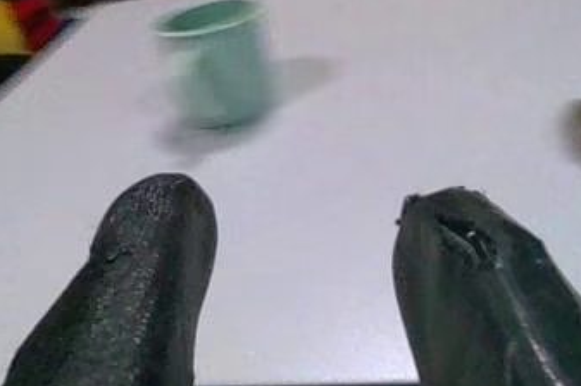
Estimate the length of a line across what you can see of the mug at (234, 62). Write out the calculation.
Actual span ≈ 6.9 cm
Edge pixels: (174, 74), (267, 56)
Span in pixels = √((267 − 174)² + (74 − 56)²) = 95 px
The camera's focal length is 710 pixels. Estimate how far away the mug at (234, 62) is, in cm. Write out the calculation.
Distance = focal length × actual span / span in pixels = 710 × 6.9 / 95 = 51.6 cm
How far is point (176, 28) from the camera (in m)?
0.53
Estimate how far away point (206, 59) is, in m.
0.48
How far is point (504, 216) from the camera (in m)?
0.08
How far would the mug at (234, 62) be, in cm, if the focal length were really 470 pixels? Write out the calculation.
Distance = focal length × actual span / span in pixels = 470 × 6.9 / 95 = 34.1 cm
